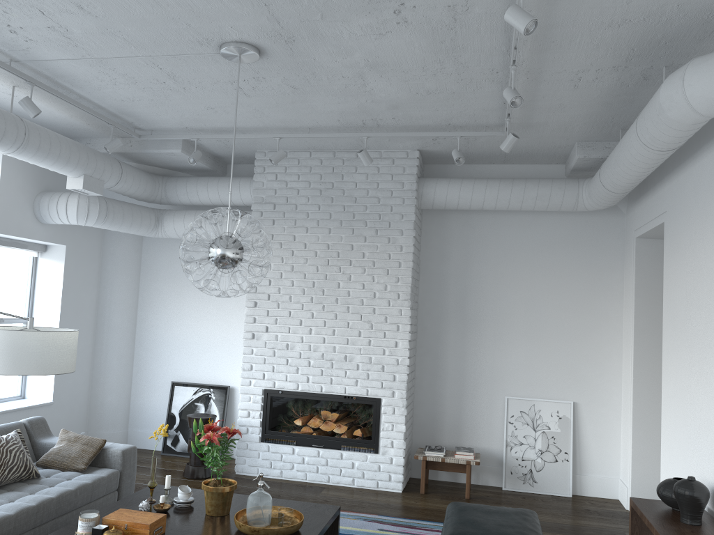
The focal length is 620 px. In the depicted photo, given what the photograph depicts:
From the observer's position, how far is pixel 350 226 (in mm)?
6007

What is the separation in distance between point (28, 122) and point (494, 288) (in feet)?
14.4

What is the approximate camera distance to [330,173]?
6.10 meters

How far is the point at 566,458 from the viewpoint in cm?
590

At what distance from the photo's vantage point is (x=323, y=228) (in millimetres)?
6053

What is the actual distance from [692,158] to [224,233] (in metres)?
3.07

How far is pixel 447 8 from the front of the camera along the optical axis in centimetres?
320

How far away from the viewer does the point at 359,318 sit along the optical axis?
5898mm

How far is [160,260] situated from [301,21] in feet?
14.0

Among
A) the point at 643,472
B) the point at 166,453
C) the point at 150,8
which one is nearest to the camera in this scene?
the point at 150,8

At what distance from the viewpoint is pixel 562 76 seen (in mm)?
4008

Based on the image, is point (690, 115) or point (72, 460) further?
point (72, 460)

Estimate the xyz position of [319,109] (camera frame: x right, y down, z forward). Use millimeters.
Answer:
(-297, -1256, 4919)

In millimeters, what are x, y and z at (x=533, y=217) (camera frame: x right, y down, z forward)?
(1779, -502, 6223)

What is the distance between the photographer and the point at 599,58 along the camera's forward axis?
3710 mm

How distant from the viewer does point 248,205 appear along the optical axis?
6.48m

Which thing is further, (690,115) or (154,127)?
(154,127)

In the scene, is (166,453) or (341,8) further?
(166,453)

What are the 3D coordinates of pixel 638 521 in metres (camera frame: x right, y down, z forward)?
(1.65, 1.49, 3.62)

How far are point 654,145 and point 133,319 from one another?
558 centimetres

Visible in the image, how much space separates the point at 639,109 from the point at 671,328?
1.61 m

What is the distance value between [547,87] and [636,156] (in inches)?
29.5

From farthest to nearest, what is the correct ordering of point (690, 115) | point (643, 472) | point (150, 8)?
point (643, 472), point (150, 8), point (690, 115)
